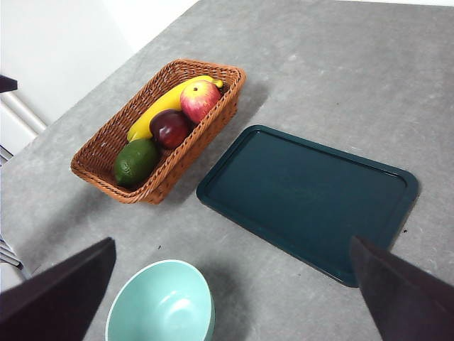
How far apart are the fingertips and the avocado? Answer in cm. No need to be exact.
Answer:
40 cm
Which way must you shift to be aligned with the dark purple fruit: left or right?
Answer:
left
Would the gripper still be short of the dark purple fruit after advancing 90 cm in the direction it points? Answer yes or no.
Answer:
no
